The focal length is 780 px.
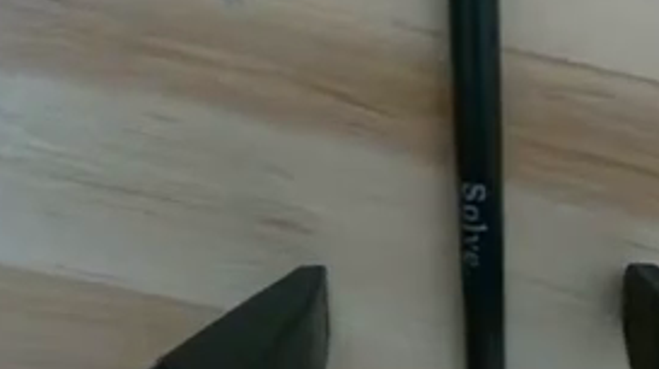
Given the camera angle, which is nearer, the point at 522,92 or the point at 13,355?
the point at 522,92

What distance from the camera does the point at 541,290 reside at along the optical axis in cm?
11.2

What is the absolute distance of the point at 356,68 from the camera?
106 mm

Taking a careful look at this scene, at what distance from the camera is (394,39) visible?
0.342ft

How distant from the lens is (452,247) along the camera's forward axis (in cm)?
11.1

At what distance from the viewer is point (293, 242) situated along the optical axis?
11.4 centimetres

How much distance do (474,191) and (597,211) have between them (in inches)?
0.71

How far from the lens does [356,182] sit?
0.362 feet

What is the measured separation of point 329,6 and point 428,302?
45 millimetres

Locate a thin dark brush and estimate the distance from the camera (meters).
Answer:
[471, 150], 0.104 meters

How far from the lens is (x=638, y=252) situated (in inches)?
4.26

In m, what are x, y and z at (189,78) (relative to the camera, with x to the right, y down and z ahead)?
(-0.019, -0.015, 0.109)

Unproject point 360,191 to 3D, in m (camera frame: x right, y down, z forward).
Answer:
(0.005, 0.001, 0.111)

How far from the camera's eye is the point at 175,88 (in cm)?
11.0
